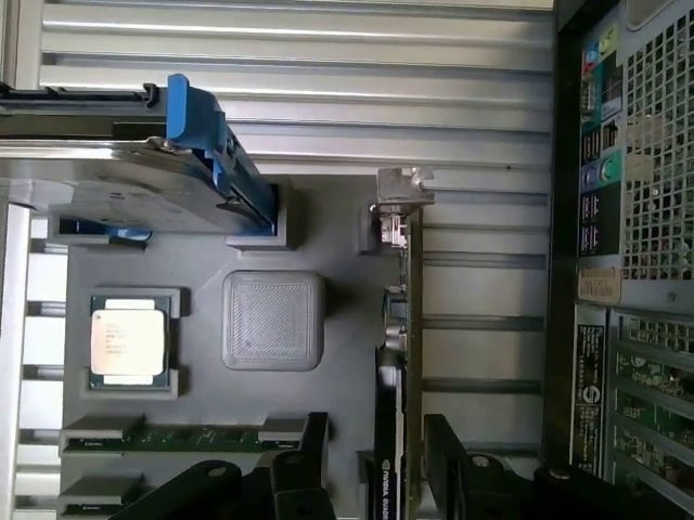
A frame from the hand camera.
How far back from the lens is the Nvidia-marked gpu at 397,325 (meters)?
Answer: 0.191 m
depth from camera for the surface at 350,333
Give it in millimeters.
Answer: 262 mm
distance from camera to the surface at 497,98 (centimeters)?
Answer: 27.2 cm
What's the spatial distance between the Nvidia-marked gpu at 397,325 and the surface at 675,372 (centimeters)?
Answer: 13.7 cm
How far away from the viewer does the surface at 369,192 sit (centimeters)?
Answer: 26.5 cm
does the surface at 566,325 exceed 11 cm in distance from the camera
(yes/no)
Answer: Yes
